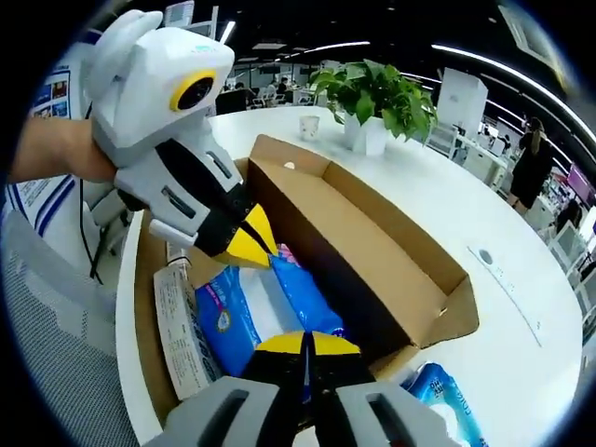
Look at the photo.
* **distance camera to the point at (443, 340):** 83 mm
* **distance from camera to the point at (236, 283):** 139 mm
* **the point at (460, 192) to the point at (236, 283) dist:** 643 mm
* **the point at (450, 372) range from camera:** 139 mm
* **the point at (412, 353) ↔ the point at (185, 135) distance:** 197 mm
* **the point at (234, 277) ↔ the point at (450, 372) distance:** 248 mm
